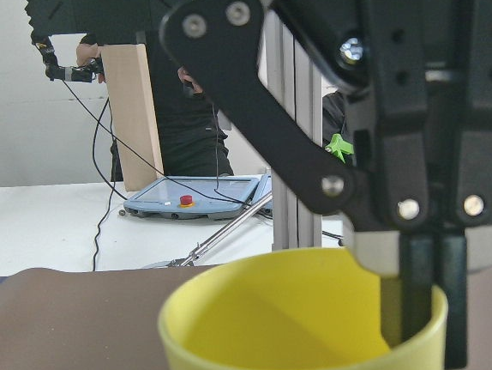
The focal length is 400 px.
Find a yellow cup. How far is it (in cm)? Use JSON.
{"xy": [285, 317], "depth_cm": 17.0}
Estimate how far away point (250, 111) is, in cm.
10.8
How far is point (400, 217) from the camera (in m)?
0.110
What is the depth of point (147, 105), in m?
1.107
